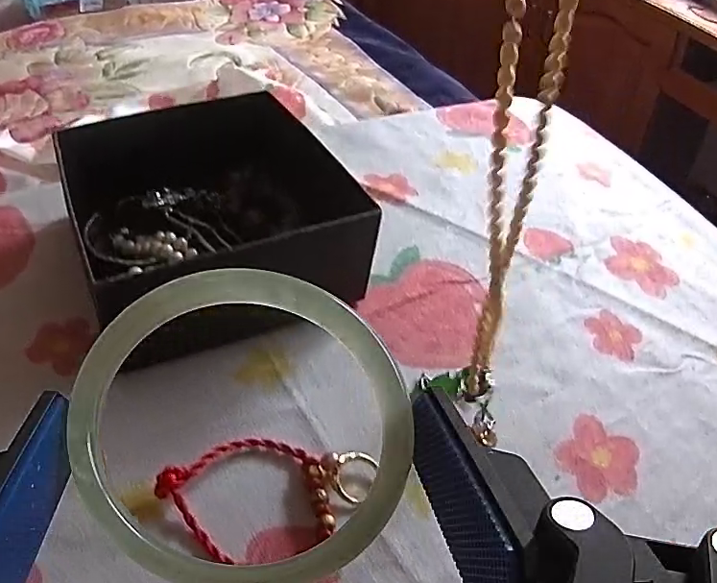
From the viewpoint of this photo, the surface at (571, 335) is 295 millimeters away.
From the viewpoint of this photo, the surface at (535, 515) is 82 millimeters away.
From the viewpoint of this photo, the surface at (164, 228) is 285 millimeters away.
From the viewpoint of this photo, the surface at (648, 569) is 73 millimeters away.
